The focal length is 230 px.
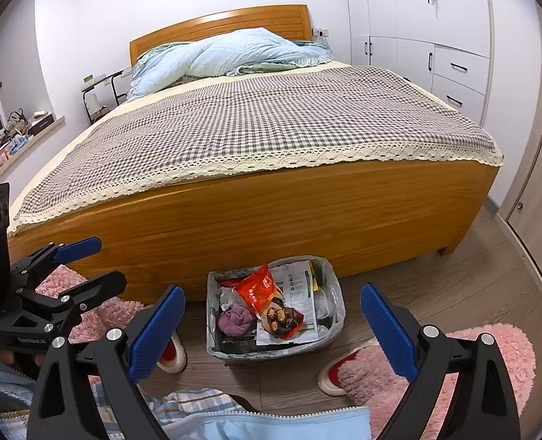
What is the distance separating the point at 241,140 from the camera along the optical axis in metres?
0.387

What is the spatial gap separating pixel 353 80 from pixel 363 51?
4.572 feet

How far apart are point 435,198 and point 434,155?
0.414ft

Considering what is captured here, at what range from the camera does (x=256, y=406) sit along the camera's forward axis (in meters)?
0.426

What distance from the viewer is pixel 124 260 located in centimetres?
43.9

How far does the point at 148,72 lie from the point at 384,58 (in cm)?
189.9

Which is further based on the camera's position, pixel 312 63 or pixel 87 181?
pixel 312 63

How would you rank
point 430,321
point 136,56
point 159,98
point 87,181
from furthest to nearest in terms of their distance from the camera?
1. point 136,56
2. point 159,98
3. point 430,321
4. point 87,181

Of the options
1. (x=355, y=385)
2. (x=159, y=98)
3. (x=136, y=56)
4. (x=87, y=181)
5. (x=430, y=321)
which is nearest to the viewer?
(x=355, y=385)

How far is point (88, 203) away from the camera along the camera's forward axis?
1.145 feet

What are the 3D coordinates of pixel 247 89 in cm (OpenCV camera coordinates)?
(-8.5, -46.8, 72.5)

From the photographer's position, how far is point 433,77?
0.901 metres

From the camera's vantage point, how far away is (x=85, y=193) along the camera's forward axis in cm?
35.5

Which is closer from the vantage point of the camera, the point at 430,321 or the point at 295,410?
the point at 295,410

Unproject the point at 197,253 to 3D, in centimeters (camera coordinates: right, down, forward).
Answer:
(-15.0, 6.7, 44.6)

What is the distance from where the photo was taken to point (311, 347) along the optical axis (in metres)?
0.368

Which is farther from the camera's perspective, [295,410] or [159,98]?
[159,98]

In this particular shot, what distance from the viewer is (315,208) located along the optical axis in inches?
15.91

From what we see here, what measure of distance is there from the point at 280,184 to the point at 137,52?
235.8 centimetres

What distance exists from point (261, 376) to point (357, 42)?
2539 mm

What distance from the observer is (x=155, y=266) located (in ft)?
1.519

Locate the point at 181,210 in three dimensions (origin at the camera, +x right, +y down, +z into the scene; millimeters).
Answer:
(-152, -16, 371)

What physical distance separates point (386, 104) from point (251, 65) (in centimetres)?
95.4
